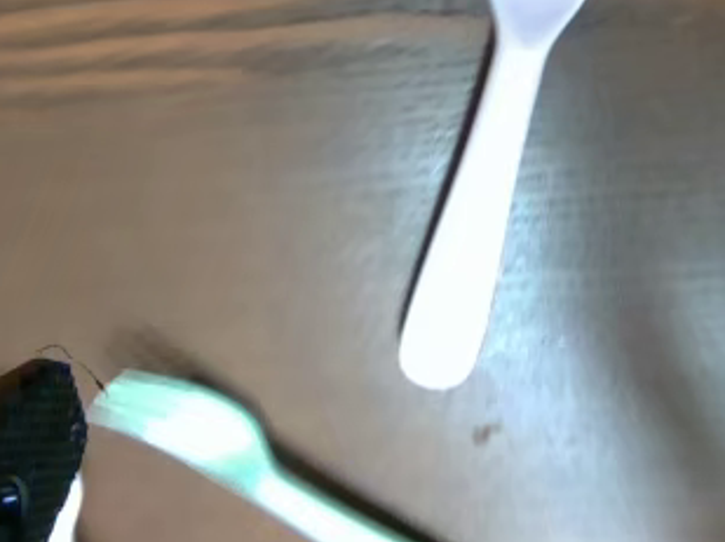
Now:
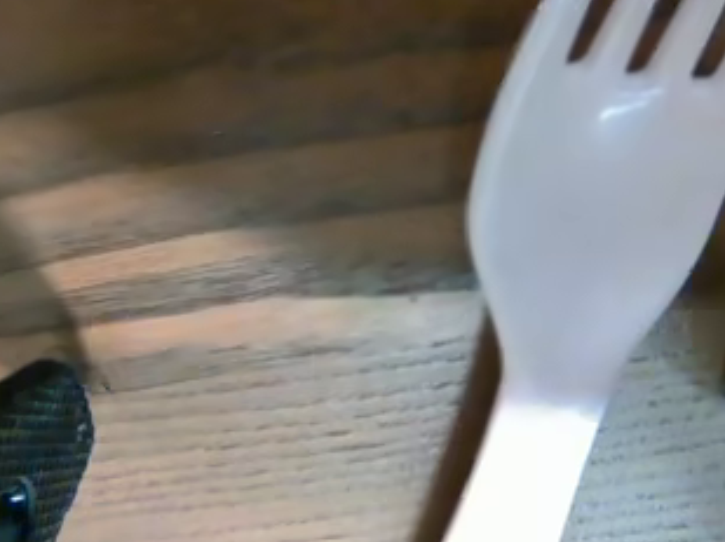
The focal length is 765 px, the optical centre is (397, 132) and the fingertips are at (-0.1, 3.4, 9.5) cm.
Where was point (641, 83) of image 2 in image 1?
out of view
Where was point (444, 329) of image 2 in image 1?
[467, 42]
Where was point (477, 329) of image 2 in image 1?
[485, 38]
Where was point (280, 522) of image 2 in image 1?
[362, 178]
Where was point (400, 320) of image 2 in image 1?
[444, 35]
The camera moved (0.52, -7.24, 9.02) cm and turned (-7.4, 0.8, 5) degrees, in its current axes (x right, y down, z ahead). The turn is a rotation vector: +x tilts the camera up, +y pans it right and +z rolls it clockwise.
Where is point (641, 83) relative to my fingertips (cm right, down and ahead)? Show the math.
Match in image 1: out of view, so can't triangulate
Depth ≈ 7.6 cm
Right of the camera = (x - centre x) · depth / focal length = (641 - 397) · 7.6 / 765 = 2.4 cm
Down from the camera = (y - centre y) · depth / focal length = (83 - 132) · 7.6 / 765 = -0.5 cm
From the fingertips = (right, down, depth) - fingertips = (2.4, -0.5, 7.6) - (-0.1, 3.4, 9.5) = (2.5, -3.9, -1.9) cm
Between the fingers? no
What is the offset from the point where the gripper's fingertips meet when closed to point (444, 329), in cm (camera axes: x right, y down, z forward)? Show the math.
Match in image 1: (467, 42)
Lens distortion: small
With the camera's turn undone = (467, 42) rotated by (7.4, -0.8, -5) degrees = (445, -66)
Disparity in y = -66 - 329 = -395 px
Pixels from centre = -66 - 132 = -198 px
Depth = (focal length · move down - pixels from centre · move ahead) / disparity = (765 · (-7.24) - (-198) · 9.02) / (-395) = (-5538.6 - (-1785.96)) / (-395) = -3752.64 / (-395) = 9.5 cm
Right of the camera = (x - centre x) · depth / focal length = (444 - 397) · 9.5 / 765 = 0.6 cm
Down from the camera = (y - centre y) · depth / focal length = (329 - 132) · 9.5 / 765 = 2.4 cm
From the fingertips = (right, down, depth) - fingertips = (0.6, 2.4, 9.5) - (-0.1, 3.4, 9.5) = (0.7, -1.0, 0.0) cm
Between the fingers? yes
